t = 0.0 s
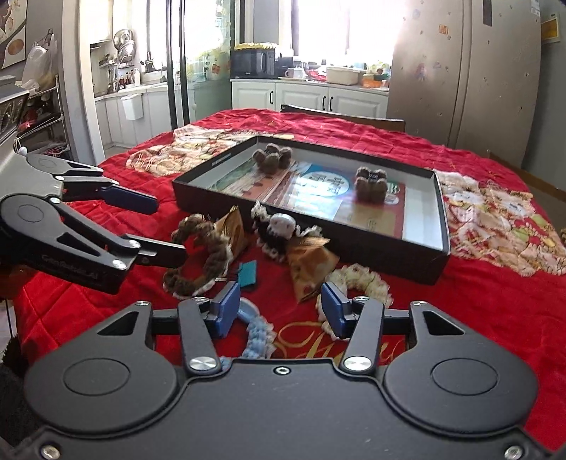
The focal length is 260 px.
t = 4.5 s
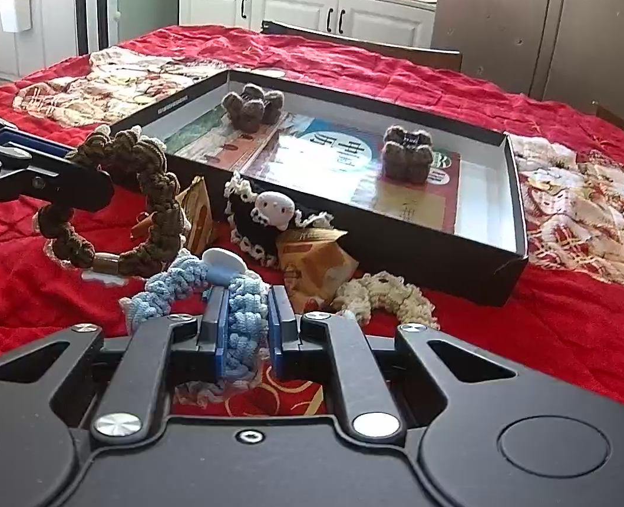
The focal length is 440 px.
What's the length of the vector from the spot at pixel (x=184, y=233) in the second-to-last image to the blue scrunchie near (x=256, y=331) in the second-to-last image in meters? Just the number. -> 0.113
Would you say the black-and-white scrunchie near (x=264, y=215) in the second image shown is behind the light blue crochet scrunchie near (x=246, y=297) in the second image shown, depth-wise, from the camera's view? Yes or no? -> Yes.
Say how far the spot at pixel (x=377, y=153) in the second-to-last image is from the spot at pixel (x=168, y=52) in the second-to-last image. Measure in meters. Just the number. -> 1.836
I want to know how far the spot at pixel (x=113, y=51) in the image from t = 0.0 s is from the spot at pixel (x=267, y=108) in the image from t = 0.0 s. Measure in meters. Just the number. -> 2.922
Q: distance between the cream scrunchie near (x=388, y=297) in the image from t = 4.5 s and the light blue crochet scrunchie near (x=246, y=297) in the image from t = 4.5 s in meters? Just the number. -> 0.128
